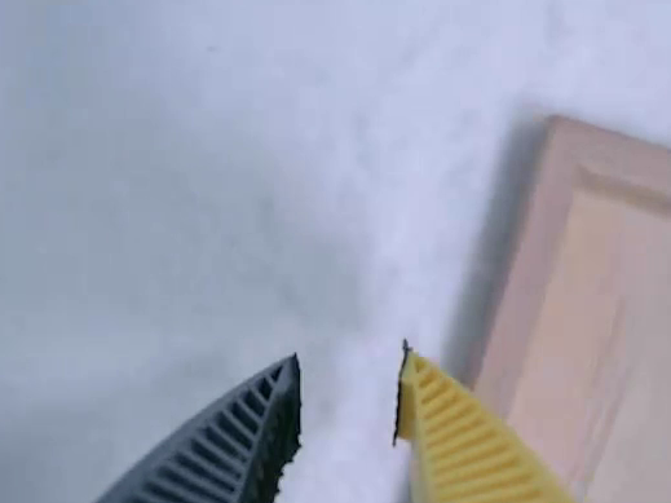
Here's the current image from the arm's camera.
Give the 3D distance separating the spot at (379, 467) and the spot at (542, 342). (in centimeters)
4.9 cm
How far is the spot at (171, 256) from me, looking through this camera in centimeters?
13.8 cm
what is distance of the spot at (10, 291) to the camera
(in centimeters)
14.0 cm
